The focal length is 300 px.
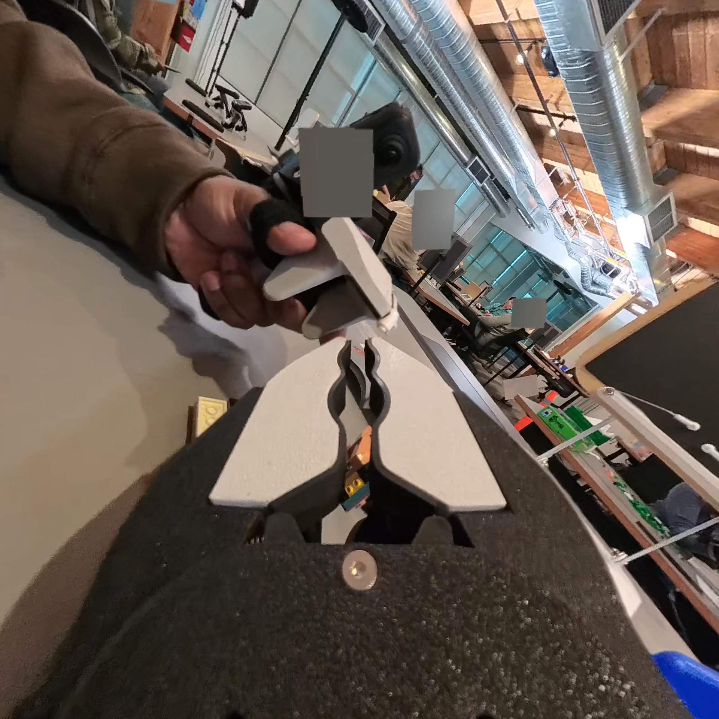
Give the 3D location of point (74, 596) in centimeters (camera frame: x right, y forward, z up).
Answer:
(-9.5, 10.1, -7.9)

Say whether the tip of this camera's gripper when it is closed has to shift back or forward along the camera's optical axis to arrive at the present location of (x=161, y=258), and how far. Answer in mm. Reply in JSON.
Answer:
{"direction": "forward", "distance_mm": 76}

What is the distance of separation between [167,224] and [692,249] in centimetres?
629.8

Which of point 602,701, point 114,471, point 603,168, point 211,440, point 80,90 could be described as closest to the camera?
point 602,701

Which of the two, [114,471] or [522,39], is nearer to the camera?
[114,471]

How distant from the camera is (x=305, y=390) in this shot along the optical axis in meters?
0.10

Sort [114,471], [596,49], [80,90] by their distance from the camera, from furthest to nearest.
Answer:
[596,49]
[80,90]
[114,471]

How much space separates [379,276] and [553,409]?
1.73 metres

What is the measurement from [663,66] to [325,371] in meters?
4.77

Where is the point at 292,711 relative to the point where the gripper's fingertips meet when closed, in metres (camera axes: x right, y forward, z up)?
(-0.008, -0.107, -0.051)

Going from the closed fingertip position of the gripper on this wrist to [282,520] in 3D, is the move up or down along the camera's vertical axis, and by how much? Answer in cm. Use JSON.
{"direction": "down", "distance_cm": 4.0}

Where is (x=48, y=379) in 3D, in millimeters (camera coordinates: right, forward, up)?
(-147, 143, -9)

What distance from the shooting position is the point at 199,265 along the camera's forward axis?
0.21 meters

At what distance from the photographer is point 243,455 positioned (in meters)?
0.07

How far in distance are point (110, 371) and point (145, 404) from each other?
0.03 meters

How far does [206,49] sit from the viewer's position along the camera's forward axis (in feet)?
12.99

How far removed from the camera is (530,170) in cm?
488.8

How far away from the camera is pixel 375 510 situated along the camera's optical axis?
20.3cm

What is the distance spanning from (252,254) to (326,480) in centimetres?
17.1

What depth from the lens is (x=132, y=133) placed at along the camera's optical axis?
209mm

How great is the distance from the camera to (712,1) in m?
1.90

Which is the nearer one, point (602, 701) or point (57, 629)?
point (602, 701)

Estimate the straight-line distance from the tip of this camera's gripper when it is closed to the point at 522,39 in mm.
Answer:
5181

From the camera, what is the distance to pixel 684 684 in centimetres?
11.4

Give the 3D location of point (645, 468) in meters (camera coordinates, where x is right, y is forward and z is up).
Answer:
(1.836, 1.939, -0.699)

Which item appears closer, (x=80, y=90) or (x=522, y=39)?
(x=80, y=90)

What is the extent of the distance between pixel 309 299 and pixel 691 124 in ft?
14.70
